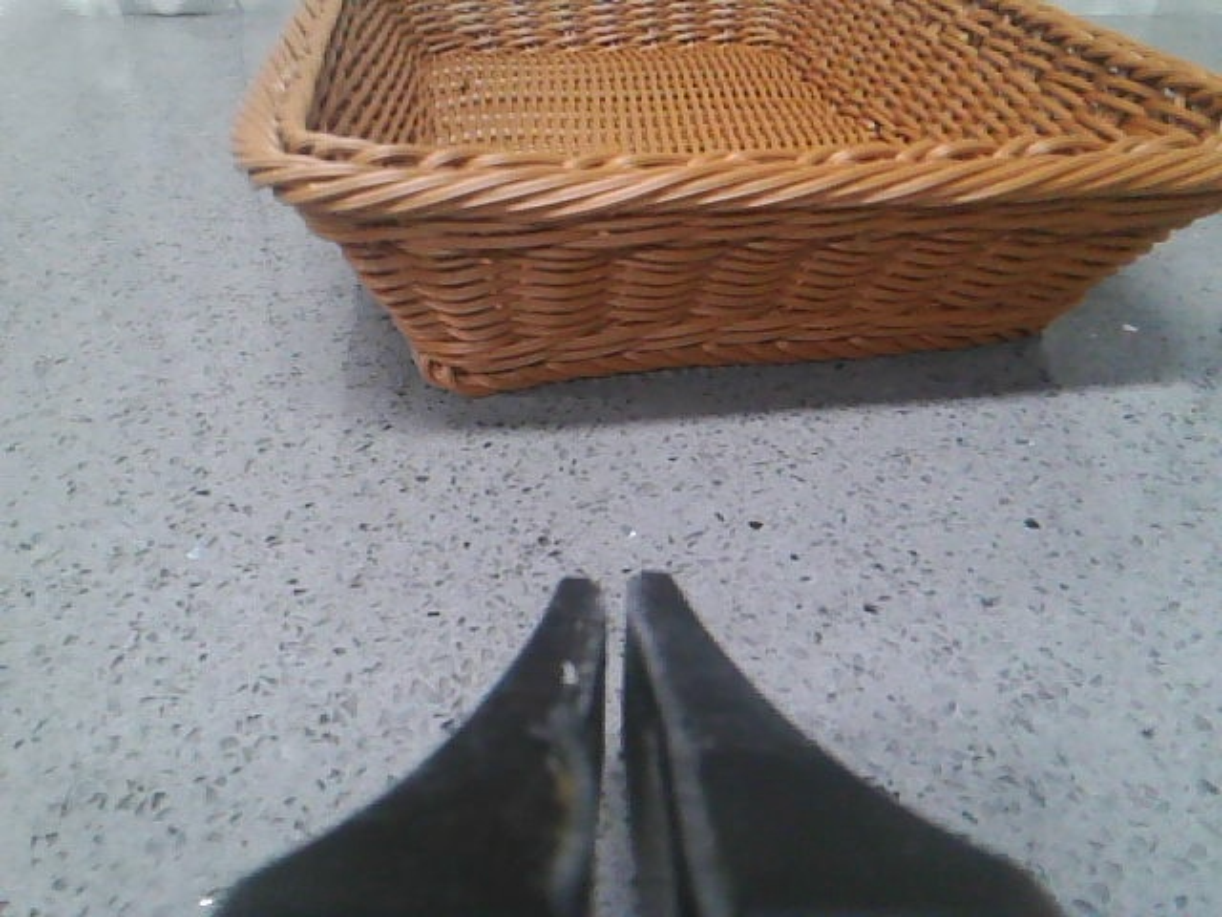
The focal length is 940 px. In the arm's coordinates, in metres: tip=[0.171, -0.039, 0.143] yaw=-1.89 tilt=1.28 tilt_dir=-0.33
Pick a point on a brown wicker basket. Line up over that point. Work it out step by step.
Brown wicker basket: at (569, 190)
Going straight down, the gripper lands at: (592, 848)
Gap right in the image ≈ -0.009 m
Gap up in the image ≈ 0.097 m
Image right, in the arm's axes = (cos(yaw), sin(yaw)) = (cos(-1.89), sin(-1.89)) = (-0.314, -0.949)
Image up, in the arm's axes = (-sin(yaw), cos(yaw)) = (0.949, -0.314)
Move = gap right × image right + gap up × image up = -0.009 × (-0.314, -0.949) + 0.097 × (0.949, -0.314) = (0.095, -0.022) m
Goal = tip + move = (0.171, -0.039) + (0.095, -0.022) = (0.266, -0.061) m
Distance to move = √(0.095² + (-0.022)²) = 0.098 m
Lined up already (within 0.02 m)? 0.098 ≥ 0.02, so no
